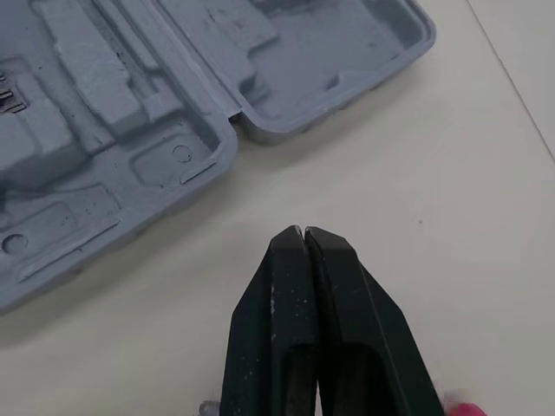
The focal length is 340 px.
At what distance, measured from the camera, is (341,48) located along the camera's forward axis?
175 mm

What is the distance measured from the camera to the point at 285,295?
6.3cm

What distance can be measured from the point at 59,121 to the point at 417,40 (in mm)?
175

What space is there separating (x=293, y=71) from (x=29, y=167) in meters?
0.12

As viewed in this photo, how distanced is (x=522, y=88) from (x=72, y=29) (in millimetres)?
243

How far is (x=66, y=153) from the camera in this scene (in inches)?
5.23

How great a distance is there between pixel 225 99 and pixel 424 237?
111 millimetres

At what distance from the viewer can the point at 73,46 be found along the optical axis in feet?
0.46

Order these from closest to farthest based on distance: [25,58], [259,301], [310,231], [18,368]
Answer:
1. [259,301]
2. [310,231]
3. [18,368]
4. [25,58]

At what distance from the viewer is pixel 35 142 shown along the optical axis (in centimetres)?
12.9

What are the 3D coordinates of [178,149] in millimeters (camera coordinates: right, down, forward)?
(-41, -25, 141)

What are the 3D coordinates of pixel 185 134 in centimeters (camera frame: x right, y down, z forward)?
(-3.9, -3.1, 14.2)

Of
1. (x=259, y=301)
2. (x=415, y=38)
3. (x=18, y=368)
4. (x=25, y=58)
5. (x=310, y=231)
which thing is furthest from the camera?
(x=415, y=38)

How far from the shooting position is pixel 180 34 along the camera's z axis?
14.3 centimetres

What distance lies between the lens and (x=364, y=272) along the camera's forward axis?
7.1cm

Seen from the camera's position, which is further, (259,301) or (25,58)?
(25,58)

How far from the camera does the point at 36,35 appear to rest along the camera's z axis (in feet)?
0.45

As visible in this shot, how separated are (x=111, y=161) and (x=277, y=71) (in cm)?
8.6

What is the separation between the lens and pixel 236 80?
0.489ft

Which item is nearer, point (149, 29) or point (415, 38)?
point (149, 29)

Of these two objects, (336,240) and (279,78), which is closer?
(336,240)

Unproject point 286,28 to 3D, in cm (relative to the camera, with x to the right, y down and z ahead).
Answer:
(0.4, -9.2, 17.1)

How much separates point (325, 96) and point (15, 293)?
143 mm
